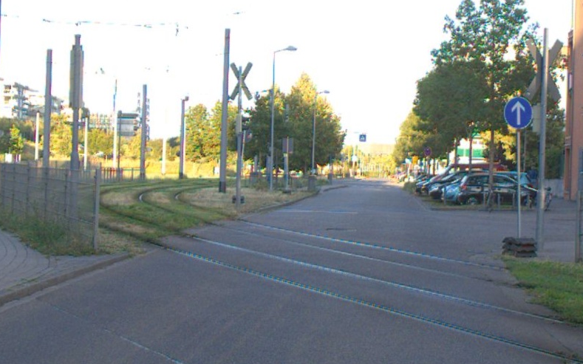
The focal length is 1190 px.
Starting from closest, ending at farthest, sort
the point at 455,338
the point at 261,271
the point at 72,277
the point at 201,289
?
the point at 455,338 < the point at 201,289 < the point at 72,277 < the point at 261,271

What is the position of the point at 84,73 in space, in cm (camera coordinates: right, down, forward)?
(-401, -200, 2311)

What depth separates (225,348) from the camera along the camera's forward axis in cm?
1015

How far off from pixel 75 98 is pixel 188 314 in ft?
37.5

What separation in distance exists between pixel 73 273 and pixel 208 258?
3.92 metres

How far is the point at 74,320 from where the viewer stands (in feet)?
38.7

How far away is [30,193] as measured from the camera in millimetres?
26358

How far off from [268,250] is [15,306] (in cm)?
929

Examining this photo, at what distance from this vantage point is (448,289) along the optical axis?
15.5 metres

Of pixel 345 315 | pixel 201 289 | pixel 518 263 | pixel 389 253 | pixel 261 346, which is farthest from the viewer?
pixel 389 253

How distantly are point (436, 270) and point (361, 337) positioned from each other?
7628mm

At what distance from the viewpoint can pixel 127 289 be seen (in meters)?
14.4

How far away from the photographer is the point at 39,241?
20.5m

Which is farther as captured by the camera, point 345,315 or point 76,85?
point 76,85

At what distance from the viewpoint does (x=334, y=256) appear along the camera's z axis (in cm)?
2045

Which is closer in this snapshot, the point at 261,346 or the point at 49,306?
the point at 261,346

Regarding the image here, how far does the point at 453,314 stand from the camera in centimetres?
1283

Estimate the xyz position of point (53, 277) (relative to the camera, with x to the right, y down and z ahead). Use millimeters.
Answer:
(-2989, 1140, 15058)

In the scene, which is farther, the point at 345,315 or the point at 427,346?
the point at 345,315

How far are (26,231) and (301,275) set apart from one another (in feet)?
26.3

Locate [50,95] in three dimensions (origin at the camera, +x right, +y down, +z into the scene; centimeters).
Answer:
(-1158, -396, 5737)

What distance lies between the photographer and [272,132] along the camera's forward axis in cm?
6648

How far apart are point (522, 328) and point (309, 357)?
9.62 feet
